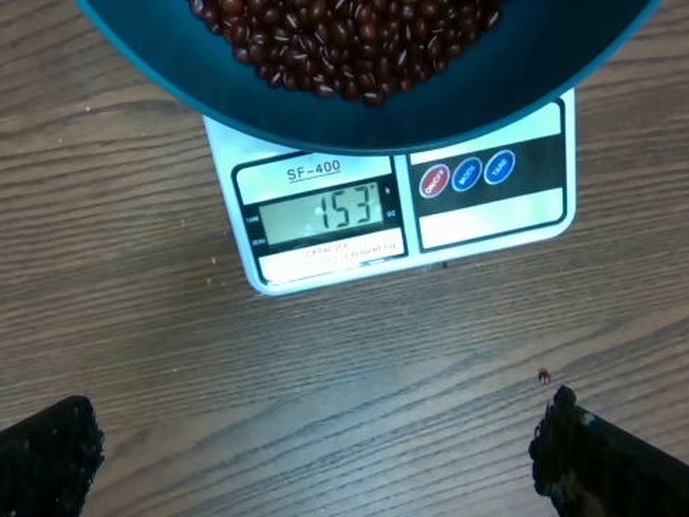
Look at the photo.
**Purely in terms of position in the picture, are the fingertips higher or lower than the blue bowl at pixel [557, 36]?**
Lower

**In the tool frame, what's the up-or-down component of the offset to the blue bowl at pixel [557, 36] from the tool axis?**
Up 7.1 cm

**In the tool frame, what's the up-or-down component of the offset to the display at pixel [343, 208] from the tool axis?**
Up 0.2 cm

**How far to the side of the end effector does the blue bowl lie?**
Right 6.8 cm

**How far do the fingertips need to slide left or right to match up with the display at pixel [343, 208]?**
Right 0.7 cm

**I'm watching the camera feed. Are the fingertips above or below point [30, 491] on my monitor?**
Above

